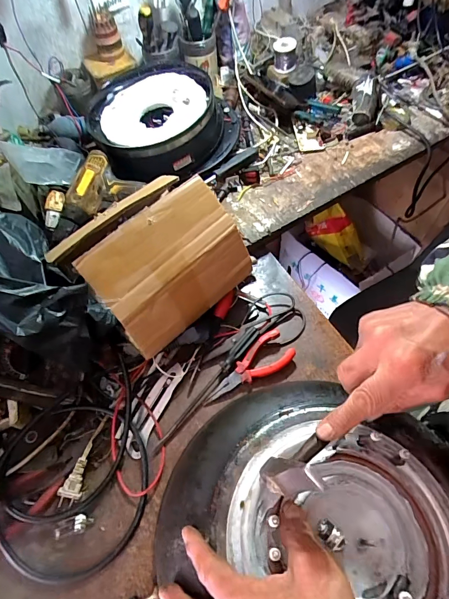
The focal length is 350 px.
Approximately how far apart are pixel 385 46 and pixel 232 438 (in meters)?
1.04

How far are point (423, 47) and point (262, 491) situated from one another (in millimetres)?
1070

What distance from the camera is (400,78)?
84.5cm

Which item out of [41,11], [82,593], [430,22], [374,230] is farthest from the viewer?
[374,230]

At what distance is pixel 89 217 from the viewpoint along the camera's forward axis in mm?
610

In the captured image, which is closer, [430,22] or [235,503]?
[235,503]

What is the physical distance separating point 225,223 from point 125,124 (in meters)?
0.35

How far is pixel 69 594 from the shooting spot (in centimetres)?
38.8

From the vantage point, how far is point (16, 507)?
1.416ft

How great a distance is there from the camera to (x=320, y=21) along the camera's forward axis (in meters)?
0.92

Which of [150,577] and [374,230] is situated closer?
[150,577]

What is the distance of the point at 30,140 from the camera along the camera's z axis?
818mm

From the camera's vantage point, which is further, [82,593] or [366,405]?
[82,593]

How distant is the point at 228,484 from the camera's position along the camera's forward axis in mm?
327

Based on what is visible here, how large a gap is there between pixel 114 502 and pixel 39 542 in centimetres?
8.9

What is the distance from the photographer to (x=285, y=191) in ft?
2.20

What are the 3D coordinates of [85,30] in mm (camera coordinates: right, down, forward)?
(-299, -577, 760)

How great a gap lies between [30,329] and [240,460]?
25.6 cm

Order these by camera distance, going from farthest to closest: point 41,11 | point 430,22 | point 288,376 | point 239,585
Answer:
point 430,22, point 41,11, point 288,376, point 239,585

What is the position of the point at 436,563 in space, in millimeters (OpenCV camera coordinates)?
(167, 209, 280)

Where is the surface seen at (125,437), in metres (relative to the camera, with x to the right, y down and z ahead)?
(-0.129, 0.180, 0.460)

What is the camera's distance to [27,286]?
388mm

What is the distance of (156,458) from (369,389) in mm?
302
